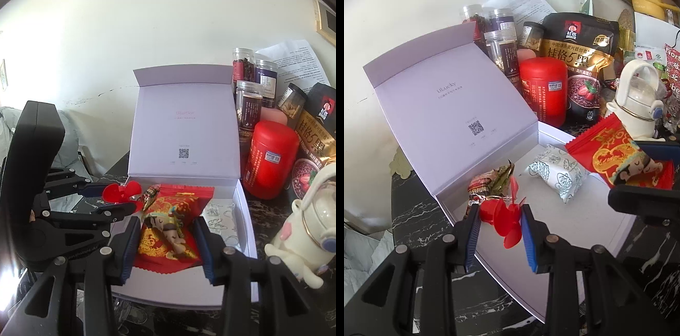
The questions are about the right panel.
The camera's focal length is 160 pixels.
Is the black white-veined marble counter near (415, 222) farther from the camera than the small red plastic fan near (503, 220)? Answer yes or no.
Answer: Yes
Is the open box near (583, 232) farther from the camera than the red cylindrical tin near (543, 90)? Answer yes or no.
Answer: No
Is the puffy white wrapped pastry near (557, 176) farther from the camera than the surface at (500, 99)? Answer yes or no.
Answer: No
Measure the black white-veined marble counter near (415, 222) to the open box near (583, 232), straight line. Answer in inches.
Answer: 11.0 inches
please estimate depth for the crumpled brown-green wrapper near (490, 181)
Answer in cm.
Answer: 20.8 centimeters
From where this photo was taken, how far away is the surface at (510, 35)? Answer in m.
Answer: 0.235 meters
